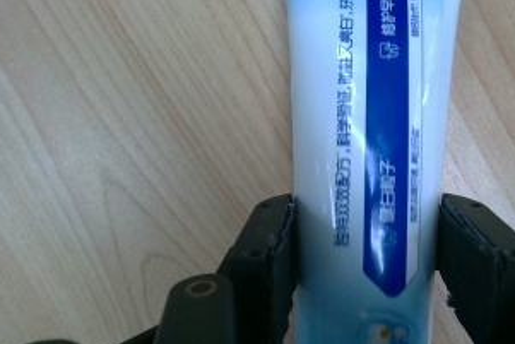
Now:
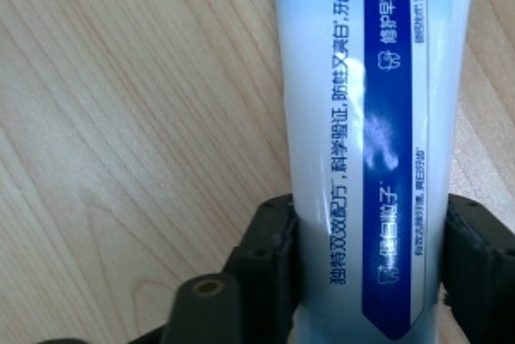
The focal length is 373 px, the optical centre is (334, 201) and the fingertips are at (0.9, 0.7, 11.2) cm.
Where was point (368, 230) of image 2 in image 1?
[369, 199]
